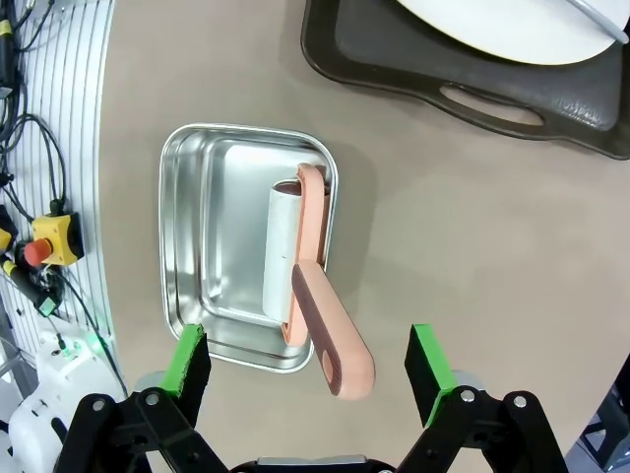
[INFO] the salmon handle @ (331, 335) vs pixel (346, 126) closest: The salmon handle @ (331, 335).
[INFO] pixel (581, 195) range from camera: 24.1 centimeters.
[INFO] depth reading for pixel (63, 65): 42.6 centimeters.
